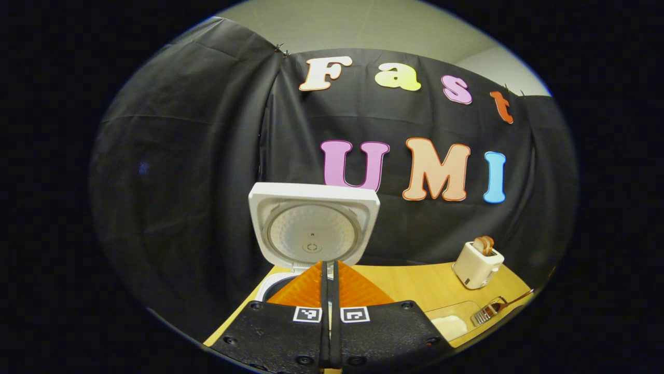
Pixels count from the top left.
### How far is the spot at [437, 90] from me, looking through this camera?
about 20.8 inches

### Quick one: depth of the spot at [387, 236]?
about 27.0 inches

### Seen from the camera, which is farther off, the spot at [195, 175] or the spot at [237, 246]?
the spot at [237, 246]

